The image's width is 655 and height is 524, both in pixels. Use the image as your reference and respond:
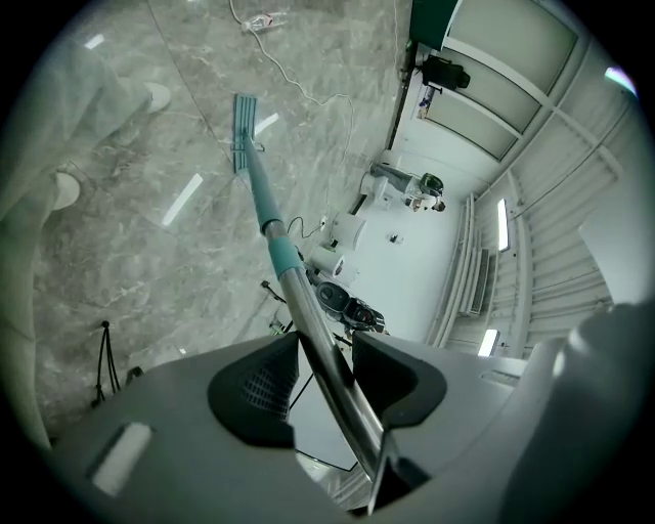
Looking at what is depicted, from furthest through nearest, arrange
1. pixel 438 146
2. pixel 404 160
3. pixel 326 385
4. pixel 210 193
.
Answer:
pixel 404 160 → pixel 438 146 → pixel 210 193 → pixel 326 385

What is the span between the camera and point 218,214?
25.35 inches

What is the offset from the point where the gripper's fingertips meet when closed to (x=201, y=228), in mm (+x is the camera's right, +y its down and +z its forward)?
(-588, -200, 481)

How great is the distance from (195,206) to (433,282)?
11.695 feet

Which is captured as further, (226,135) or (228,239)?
(228,239)

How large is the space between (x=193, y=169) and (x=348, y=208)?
2.69 m

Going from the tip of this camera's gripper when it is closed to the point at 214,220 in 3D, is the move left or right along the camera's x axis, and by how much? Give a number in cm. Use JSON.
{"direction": "left", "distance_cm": 55.0}

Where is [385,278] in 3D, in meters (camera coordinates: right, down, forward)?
(1.128, 0.356, 2.853)

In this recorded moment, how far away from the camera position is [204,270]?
0.71 m

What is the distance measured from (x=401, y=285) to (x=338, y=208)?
1.87m

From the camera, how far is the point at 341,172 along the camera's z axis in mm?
1692

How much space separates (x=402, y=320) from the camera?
2582 mm

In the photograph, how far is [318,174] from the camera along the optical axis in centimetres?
128.2

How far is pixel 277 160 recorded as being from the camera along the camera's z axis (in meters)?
0.79

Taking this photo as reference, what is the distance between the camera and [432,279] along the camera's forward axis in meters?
2.76

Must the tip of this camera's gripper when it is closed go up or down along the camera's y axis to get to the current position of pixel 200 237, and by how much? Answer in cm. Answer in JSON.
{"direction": "up", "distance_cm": 16.0}

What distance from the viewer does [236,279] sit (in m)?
1.01

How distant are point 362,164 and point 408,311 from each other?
8.956 feet

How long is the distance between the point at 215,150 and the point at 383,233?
3.16 metres

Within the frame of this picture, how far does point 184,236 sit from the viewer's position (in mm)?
531

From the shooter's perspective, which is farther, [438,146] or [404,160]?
[404,160]

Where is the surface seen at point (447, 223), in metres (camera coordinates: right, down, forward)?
(2.939, -0.897, 3.139)

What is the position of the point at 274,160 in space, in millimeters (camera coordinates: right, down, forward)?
(-299, -579, 774)

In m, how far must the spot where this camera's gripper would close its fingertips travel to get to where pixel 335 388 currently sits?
0.04

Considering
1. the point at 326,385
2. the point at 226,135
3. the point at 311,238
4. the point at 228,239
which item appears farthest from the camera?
the point at 311,238

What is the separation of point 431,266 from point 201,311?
3.61 metres

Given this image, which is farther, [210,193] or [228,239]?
[228,239]
